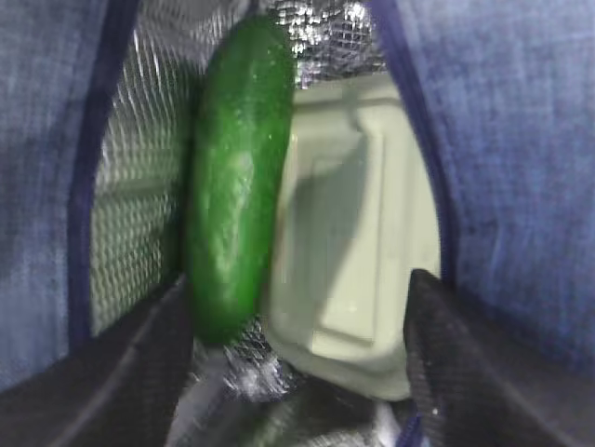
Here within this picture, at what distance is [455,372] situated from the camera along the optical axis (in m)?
0.088

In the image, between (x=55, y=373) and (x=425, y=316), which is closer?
(x=55, y=373)

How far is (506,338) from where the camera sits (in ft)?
0.280

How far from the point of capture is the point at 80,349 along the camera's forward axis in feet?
0.269

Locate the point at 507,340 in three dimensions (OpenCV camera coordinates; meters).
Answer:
(0.038, 0.025, 0.085)

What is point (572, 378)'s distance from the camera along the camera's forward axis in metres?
0.072

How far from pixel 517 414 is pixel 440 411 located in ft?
0.115

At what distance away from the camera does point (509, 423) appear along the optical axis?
2.62 inches

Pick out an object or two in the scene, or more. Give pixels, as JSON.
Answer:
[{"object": "lunch box", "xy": [358, 233]}]

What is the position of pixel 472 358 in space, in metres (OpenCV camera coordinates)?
(0.030, 0.027, 0.080)

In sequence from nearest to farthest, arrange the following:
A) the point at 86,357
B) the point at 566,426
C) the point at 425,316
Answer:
the point at 566,426 → the point at 86,357 → the point at 425,316

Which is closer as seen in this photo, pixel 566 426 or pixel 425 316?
pixel 566 426

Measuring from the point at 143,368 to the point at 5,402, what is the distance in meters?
0.026

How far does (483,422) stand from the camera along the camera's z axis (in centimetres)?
7.5

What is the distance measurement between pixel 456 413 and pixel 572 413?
2.9 centimetres

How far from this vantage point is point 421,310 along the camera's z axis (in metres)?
0.104

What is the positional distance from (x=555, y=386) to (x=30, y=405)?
7.7 centimetres

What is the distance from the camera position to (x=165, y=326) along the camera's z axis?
99 millimetres
